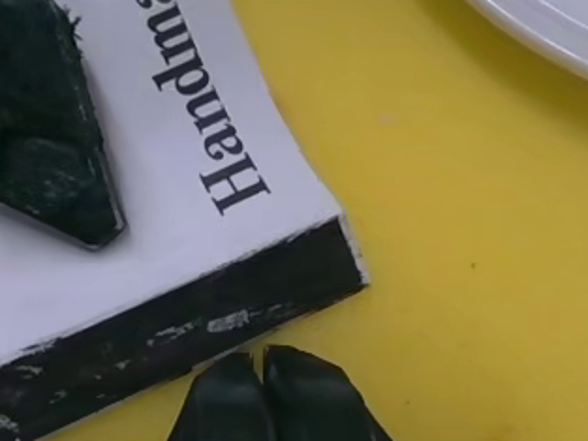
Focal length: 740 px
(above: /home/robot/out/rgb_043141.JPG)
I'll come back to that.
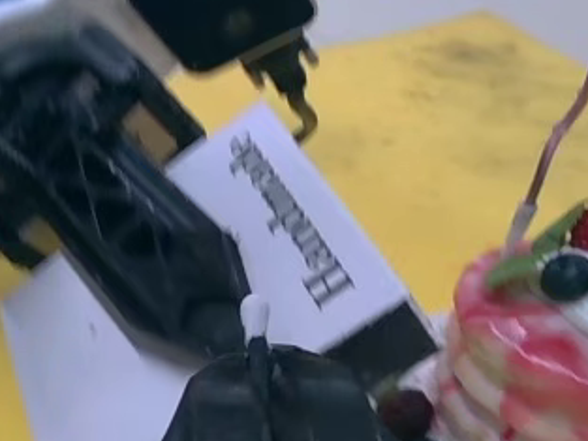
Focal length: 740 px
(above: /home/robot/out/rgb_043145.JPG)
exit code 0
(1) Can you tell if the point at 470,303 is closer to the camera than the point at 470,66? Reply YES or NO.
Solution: YES
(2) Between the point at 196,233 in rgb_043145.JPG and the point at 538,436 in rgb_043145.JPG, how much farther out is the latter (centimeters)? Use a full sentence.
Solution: Taking the point at 196,233 in rgb_043145.JPG as the reference, the point at 538,436 in rgb_043145.JPG is farther away by 6.2 centimetres.
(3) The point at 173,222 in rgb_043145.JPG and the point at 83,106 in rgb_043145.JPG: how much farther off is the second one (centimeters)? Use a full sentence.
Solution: The additional distance from the camera to the point at 83,106 in rgb_043145.JPG, beyond the point at 173,222 in rgb_043145.JPG, is 2.5 centimetres.
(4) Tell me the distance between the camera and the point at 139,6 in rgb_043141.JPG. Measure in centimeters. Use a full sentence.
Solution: The point at 139,6 in rgb_043141.JPG appears at a camera distance of 11.1 centimetres.
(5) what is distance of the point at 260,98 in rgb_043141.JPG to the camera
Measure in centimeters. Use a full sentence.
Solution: Relative to the camera, the point at 260,98 in rgb_043141.JPG sits at a depth of 11.1 centimetres.
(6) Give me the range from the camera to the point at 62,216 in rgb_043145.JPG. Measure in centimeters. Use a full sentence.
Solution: The picture puts the point at 62,216 in rgb_043145.JPG at a depth of 15.5 centimetres.
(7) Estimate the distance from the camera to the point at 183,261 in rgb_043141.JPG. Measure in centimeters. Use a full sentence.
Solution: Relative to the camera, the point at 183,261 in rgb_043141.JPG sits at a depth of 10.0 centimetres.
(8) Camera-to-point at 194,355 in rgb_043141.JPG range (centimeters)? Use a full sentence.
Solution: The point at 194,355 in rgb_043141.JPG appears at a camera distance of 9.7 centimetres.
